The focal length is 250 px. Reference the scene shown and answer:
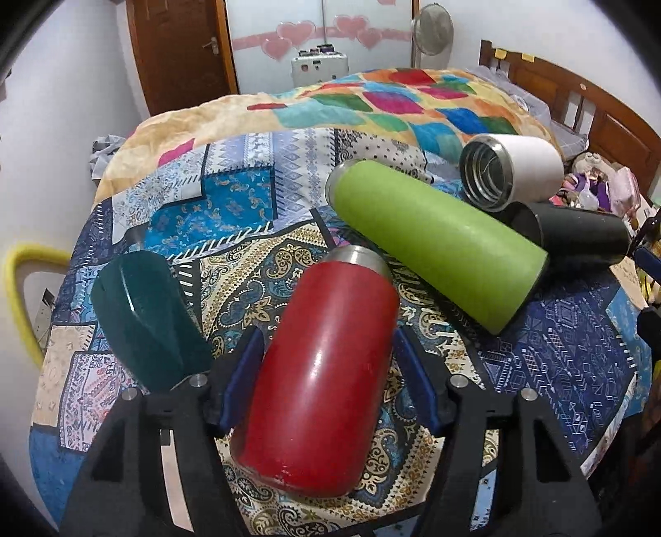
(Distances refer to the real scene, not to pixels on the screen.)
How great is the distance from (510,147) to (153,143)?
0.683 meters

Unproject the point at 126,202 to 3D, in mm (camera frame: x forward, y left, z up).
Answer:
(374, 410, 128)

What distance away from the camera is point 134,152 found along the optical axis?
1.393ft

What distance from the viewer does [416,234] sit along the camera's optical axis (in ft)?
0.508

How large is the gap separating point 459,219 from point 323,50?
177.1 cm

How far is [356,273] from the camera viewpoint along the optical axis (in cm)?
12.5

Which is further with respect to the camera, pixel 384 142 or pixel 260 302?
pixel 384 142

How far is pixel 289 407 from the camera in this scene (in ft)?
0.269

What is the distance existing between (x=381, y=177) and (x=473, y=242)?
3.28 inches

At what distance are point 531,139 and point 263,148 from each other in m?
0.384

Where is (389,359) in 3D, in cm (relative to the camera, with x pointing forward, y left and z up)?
(11.5, -2.8, -4.5)

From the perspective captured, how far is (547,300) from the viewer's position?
0.155 metres

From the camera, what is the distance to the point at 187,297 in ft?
0.619

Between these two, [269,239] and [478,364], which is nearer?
[478,364]

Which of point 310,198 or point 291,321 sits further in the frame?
point 310,198

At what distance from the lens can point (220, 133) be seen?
39.3 centimetres

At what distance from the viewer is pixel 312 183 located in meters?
0.389

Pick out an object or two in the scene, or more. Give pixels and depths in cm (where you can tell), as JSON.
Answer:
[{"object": "dark teal cup", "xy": [145, 318], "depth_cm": 11.1}, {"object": "red flask", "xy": [322, 372], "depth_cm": 9.3}, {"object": "patterned cloth", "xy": [231, 207], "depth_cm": 36.0}, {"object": "white flask", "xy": [512, 169], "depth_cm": 17.6}, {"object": "green flask", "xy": [434, 244], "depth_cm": 14.6}, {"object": "black flask", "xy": [574, 236]}]
